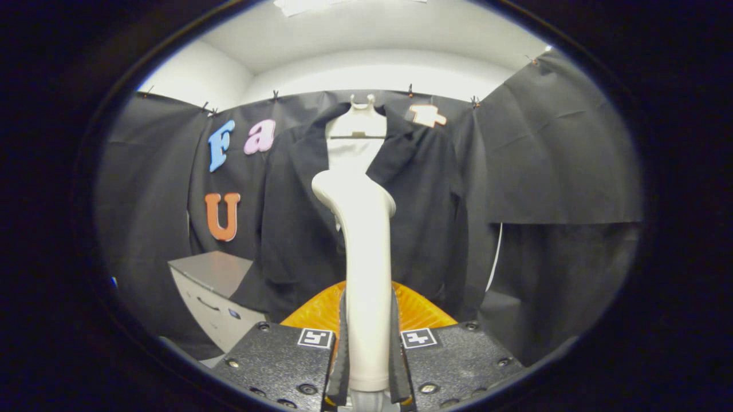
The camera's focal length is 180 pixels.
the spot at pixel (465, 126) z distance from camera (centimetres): 82.2
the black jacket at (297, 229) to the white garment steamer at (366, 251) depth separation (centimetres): 19.7
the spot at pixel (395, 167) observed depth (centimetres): 31.0
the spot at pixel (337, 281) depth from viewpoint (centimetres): 29.4
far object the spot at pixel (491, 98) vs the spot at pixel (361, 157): spot at pixel (491, 98)
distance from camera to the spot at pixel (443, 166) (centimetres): 32.9
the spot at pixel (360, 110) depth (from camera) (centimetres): 36.9
